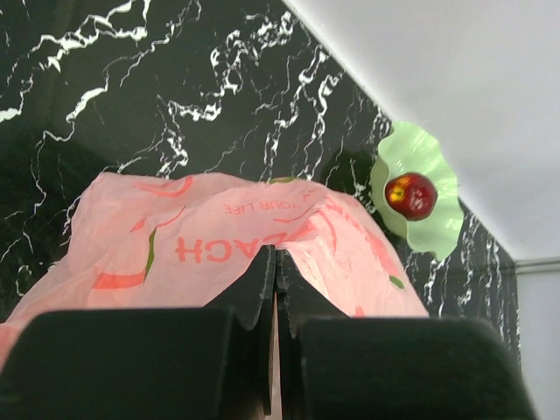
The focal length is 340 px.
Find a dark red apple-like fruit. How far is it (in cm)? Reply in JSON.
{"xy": [411, 194], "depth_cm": 51.3}
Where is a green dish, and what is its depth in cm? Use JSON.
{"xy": [409, 150], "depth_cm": 58.3}
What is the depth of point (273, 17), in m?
0.496
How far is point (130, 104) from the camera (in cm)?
32.9
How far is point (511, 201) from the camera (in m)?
0.753
